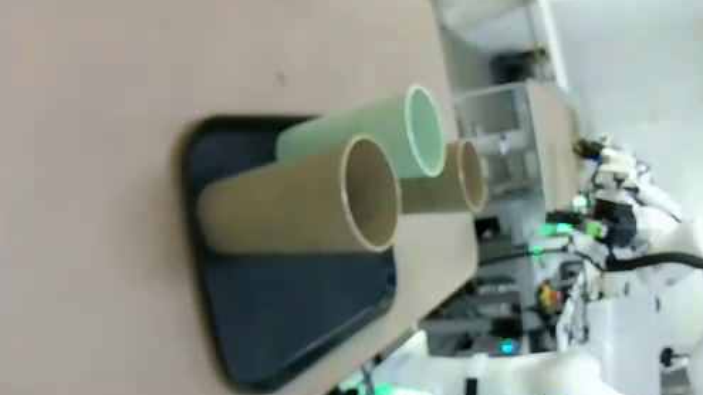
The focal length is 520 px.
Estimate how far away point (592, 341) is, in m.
2.37
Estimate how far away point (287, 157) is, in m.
0.53
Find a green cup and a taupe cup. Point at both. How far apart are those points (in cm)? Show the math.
Green cup: pixel (401, 122), depth ≈ 44.9 cm
Taupe cup: pixel (331, 201), depth ≈ 34.8 cm
Offset across the image ≈ 9.4 cm
Depth offset = 44.9 - 34.8 = 10.1 cm
Distance = sqrt(offset across the image^2 + depth offset^2) = sqrt(9.4^2 + 10.1^2) = 13.8 cm
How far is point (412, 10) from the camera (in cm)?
92.5
